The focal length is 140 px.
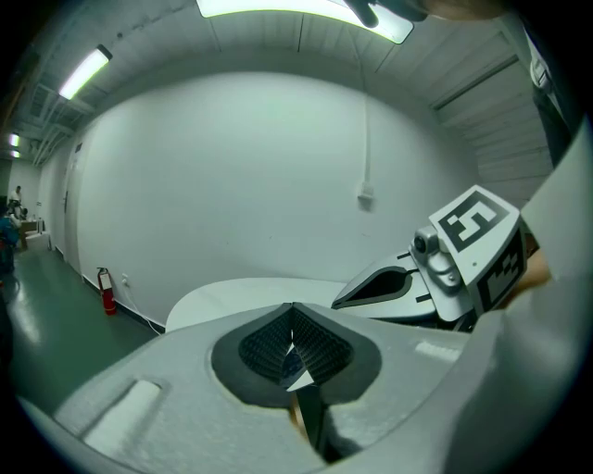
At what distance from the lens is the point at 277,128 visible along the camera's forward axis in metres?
0.721

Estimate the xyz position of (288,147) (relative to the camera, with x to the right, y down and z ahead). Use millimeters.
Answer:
(-40, -519, 740)

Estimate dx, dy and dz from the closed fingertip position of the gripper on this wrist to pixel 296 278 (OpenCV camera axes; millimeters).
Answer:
(-5, 197, 696)

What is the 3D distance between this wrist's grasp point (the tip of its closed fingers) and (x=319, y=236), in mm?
709

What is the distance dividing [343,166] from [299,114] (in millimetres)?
440

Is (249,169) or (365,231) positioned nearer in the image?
(249,169)

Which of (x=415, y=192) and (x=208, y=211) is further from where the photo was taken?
(x=415, y=192)

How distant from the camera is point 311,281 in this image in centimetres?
78.2

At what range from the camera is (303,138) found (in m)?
0.741

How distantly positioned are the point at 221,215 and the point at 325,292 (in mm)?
709

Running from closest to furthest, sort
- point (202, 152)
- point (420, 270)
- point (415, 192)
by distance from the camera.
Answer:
point (420, 270), point (202, 152), point (415, 192)

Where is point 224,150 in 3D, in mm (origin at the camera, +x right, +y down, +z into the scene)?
(-421, -511, 706)

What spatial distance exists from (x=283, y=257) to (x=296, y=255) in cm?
7.6

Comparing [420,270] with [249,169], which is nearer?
[420,270]

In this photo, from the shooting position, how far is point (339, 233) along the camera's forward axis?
81.5cm

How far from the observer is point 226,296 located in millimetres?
485

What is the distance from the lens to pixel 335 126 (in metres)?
0.749

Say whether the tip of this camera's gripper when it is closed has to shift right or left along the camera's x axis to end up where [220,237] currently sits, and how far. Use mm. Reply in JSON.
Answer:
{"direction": "left", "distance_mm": 439}

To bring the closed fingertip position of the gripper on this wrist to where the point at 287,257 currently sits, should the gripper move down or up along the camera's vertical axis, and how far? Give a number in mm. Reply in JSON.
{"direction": "down", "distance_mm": 73}

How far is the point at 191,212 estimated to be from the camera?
72.3 centimetres

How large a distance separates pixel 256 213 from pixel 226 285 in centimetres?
40.8

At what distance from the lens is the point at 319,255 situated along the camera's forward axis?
816 millimetres

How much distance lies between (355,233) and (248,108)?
105.6 cm

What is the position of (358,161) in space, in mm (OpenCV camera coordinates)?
(398, -474, 784)

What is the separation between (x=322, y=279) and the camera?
0.831 meters

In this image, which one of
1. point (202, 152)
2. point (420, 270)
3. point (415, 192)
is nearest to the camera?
point (420, 270)

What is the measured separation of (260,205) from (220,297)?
50.5cm
